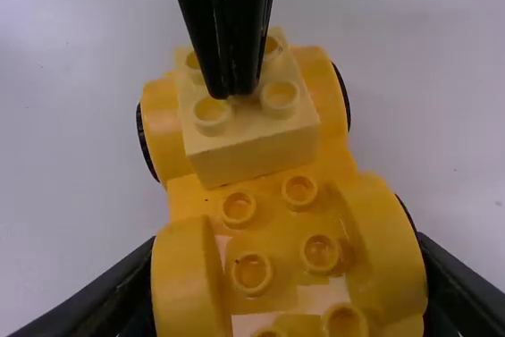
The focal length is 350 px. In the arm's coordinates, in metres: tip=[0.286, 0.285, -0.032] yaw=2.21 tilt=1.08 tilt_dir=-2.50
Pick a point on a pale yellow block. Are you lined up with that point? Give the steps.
Pale yellow block: pixel (254, 150)
Going straight down, the gripper lands at: (289, 255)
Offset right in the image ≈ -0.009 m
Offset up in the image ≈ 0.020 m
Image right, in the arm's axes = (cos(yaw), sin(yaw)) = (cos(2.21), sin(2.21)) = (-0.597, 0.803)
Image up, in the arm's axes = (-sin(yaw), cos(yaw)) = (-0.803, -0.597)
Move = offset right × image right + offset up × image up = -0.009 × (-0.597, 0.803) + 0.020 × (-0.803, -0.597) = (-0.011, -0.019) m
New position = tip + move = (0.286, 0.285) + (-0.011, -0.019) = (0.275, 0.266) m
Distance to move = √((-0.011)² + (-0.019)²) = 0.022 m
Lined up (within 0.02 m)? 0.022 ≥ 0.02, so no
